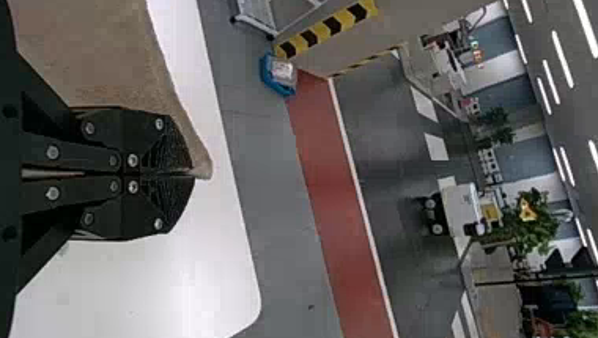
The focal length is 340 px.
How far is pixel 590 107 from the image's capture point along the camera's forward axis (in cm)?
598.3

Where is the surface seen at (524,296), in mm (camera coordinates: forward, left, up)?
(11568, -7860, -4439)

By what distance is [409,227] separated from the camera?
420.5cm

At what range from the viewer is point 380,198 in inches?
141.19

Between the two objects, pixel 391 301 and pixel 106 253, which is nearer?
pixel 106 253

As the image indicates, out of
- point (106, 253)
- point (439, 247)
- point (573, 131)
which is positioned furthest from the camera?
point (573, 131)

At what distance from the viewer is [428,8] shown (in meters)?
2.311

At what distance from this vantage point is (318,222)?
244.4cm

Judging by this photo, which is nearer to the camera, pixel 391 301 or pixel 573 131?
pixel 391 301

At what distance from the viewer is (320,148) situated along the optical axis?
2763mm

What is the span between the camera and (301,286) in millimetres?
2072

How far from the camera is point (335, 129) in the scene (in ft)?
10.252

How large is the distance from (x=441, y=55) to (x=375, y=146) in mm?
5049

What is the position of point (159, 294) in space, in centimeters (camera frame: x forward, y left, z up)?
(49.9, 20.3, -18.4)

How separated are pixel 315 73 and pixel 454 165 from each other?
671.1 centimetres

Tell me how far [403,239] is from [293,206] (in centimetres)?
214.0

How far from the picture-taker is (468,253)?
660.4 cm

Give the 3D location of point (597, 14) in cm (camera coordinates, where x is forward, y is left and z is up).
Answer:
(443.4, -396.7, 205.4)

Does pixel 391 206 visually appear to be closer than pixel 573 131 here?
Yes

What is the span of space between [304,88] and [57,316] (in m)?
2.586

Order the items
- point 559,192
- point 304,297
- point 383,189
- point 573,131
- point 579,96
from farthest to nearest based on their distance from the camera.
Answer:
point 559,192, point 573,131, point 579,96, point 383,189, point 304,297

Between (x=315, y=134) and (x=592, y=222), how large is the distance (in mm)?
10220

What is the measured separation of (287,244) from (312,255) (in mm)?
279
